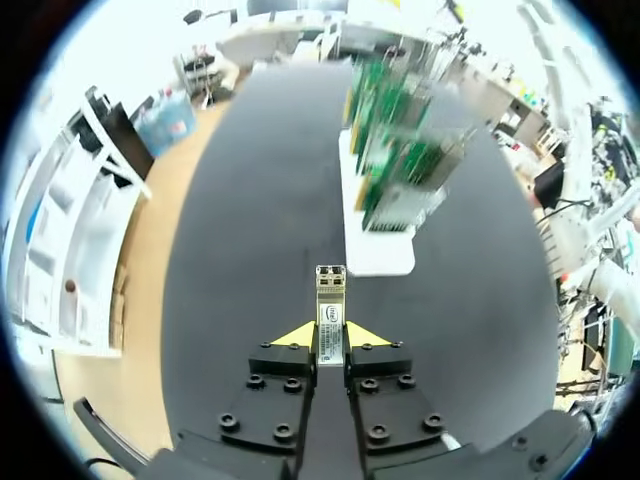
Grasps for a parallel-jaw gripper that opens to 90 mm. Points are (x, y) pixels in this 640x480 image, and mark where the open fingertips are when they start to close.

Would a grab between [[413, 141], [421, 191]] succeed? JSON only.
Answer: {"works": true}

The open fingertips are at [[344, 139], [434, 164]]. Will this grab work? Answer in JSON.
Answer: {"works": false, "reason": "finger_hits_object"}

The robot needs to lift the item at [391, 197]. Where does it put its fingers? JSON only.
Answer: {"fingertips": [[371, 153], [460, 180]]}

